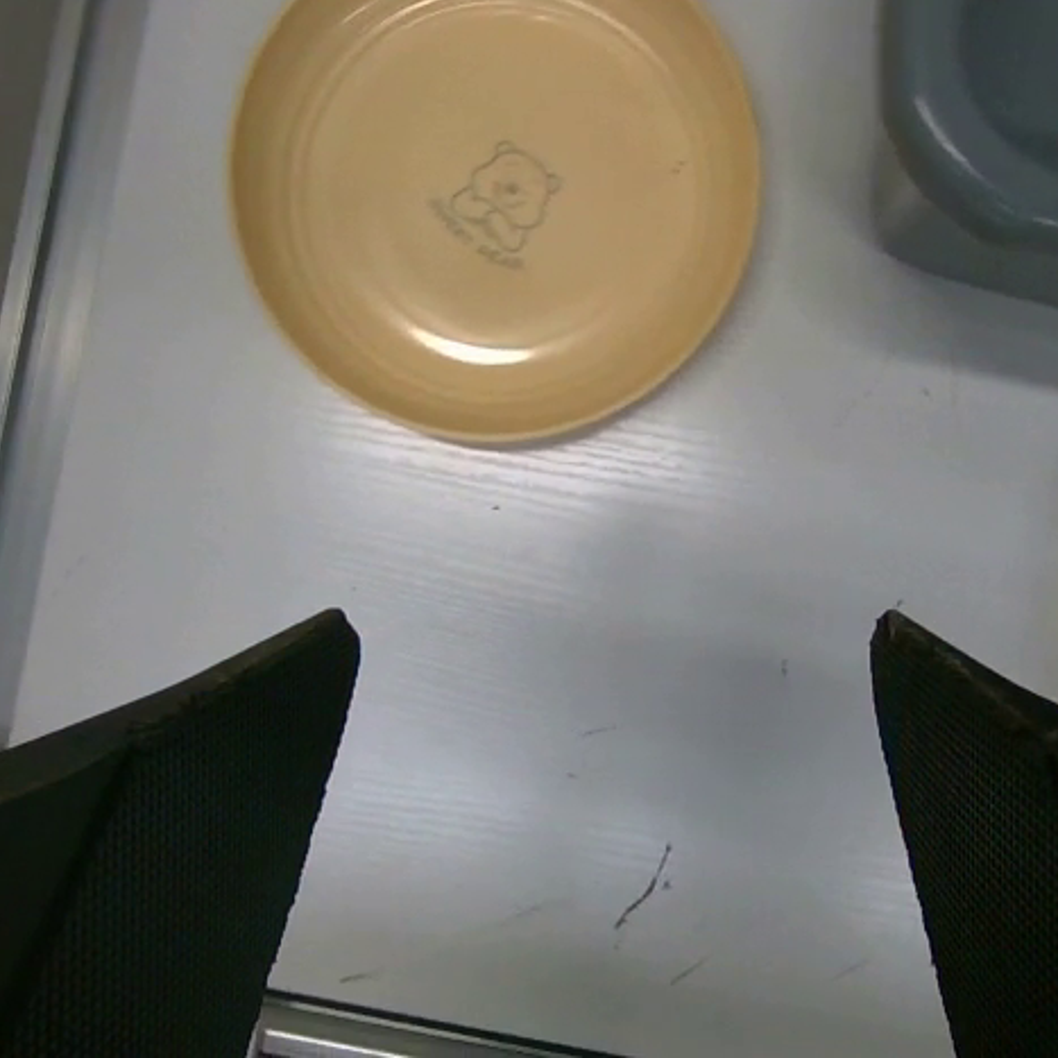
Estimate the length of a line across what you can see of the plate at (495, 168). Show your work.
Actual size ≈ 19.3 cm
Edges: (234, 206), (757, 206)
Apparent size = 757 − 234 = 523 px
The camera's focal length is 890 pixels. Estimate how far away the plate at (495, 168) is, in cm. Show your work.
Distance from the camera = focal length × actual size ÷ apparent size = 890 × 19.3 ÷ 523 = 32.8 cm
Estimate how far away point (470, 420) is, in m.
0.34
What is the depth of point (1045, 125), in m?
0.35
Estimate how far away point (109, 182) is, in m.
0.35
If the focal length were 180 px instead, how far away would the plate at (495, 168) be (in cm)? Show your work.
Distance from the camera = focal length × actual size ÷ apparent size = 180 × 19.3 ÷ 523 = 6.6 cm
